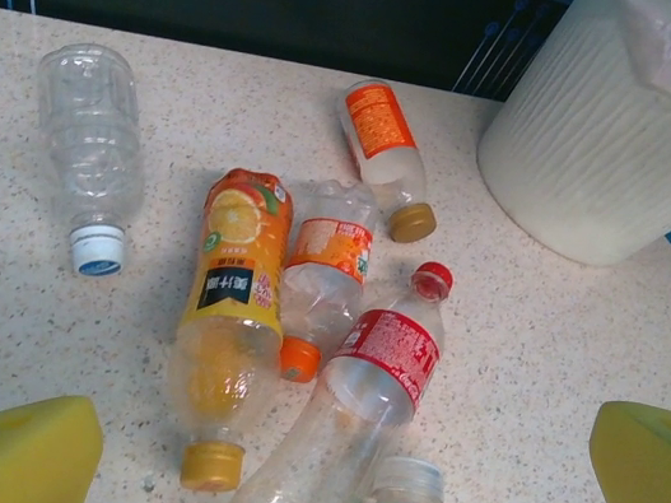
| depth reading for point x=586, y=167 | 44.6 centimeters. |
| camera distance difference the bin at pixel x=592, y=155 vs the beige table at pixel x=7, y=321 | 15.0 centimeters. |
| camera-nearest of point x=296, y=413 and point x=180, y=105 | Point x=296, y=413. |
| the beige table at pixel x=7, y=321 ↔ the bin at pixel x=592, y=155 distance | 46.5 centimeters. |
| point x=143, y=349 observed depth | 30.8 centimeters. |
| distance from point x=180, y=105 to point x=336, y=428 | 32.3 centimeters. |
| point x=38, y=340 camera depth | 28.9 centimeters. |
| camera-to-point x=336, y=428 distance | 27.2 centimeters. |
